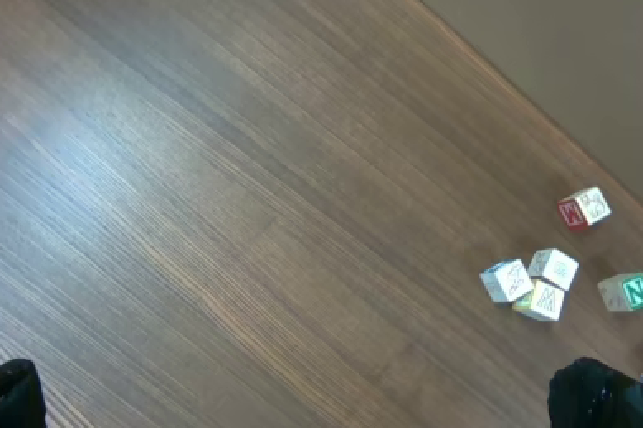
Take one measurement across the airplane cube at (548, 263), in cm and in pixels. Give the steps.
True size ≈ 3.9 cm
Edges: (533, 257), (572, 275)
Size in the image = √((572 − 533)² + (275 − 257)²) = 43 px
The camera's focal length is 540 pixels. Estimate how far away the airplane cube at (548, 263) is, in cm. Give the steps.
Distance from the camera = focal length × true size / size in the image = 540 × 3.9 / 43 = 49.0 cm
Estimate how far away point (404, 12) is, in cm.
56.5
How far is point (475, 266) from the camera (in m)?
0.517
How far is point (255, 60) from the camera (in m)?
0.518
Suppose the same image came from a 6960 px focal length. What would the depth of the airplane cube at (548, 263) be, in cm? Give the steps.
Distance from the camera = focal length × true size / size in the image = 6960 × 3.9 / 43 = 631.3 cm
